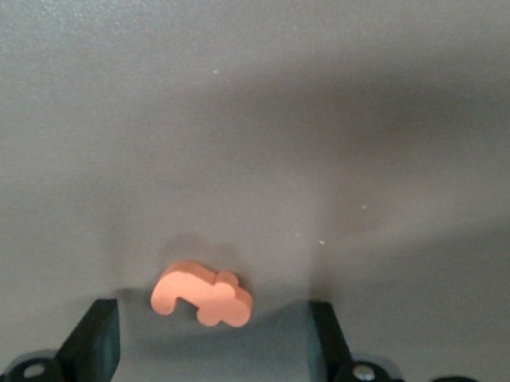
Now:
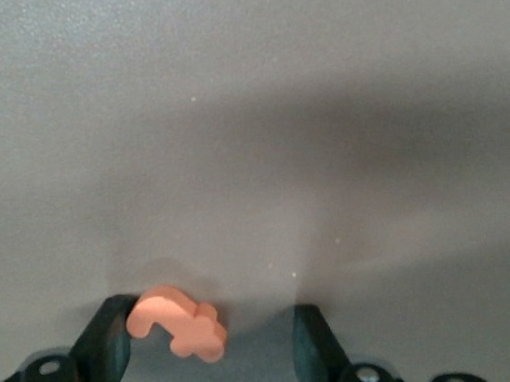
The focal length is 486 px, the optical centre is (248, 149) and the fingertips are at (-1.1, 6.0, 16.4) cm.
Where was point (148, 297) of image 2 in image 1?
[168, 273]
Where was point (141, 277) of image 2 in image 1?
[165, 253]
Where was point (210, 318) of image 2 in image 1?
[232, 286]
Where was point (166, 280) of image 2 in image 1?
[187, 254]
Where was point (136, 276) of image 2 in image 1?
[161, 252]
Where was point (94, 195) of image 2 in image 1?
[121, 171]
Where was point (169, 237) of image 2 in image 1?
[192, 212]
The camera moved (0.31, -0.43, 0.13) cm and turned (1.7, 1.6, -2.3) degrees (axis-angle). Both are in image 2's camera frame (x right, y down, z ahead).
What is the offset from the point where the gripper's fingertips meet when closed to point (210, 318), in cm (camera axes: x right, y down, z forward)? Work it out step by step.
Match in image 1: (232, 286)
Lens distortion: small
With the camera's turn undone = (232, 286) rotated by (-1.7, -1.6, 2.3) degrees = (212, 301)
Shift in y = 301 − 318 = -17 px
Pixels from centre = 301 − 149 = 152 px
Depth = (focal length × move down − pixels from centre × move ahead) / shift = (486 × (-0.43) − 152 × 0.13) / (-17) = (-208.98 − 19.76) / (-17) = -228.74 / (-17) = 13.5 cm
Right of the camera = (x − centre x) × depth / focal length = (210 − 248) × 13.5 / 486 = -1.1 cm
Down from the camera = (y − centre y) × depth / focal length = (318 − 149) × 13.5 / 486 = 4.7 cm
Offset = (right, down, depth) − fingertips = (-1.1, 4.7, 13.5) − (-1.1, 6.0, 16.4) = (0.0, -1.3, -2.9) cm
If I closed now, would that point be between the fingertips? maybe
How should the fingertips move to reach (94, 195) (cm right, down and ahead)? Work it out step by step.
Match in image 1: (121, 171)
Lens distortion: small
With the camera's turn undone = (121, 171) rotated by (-1.7, -1.6, 2.3) degrees = (105, 180)
Shift in y = 180 − 195 = -15 px
Pixels from centre = 180 − 149 = 31 px
Depth = (focal length × move down − pixels from centre × move ahead) / shift = (486 × (-0.43) − 31 × 0.13) / (-15) = (-208.98 − 4.03) / (-15) = -213.01 / (-15) = 14.2 cm
Right of the camera = (x − centre x) × depth / focal length = (94 − 248) × 14.2 / 486 = -4.5 cm
Down from the camera = (y − centre y) × depth / focal length = (195 − 149) × 14.2 / 486 = 1.3 cm
Offset = (right, down, depth) − fingertips = (-4.5, 1.3, 14.2) − (-1.1, 6.0, 16.4) = (-3.4, -4.7, -2.2) cm
If I closed now, would that point be between the fingertips? no
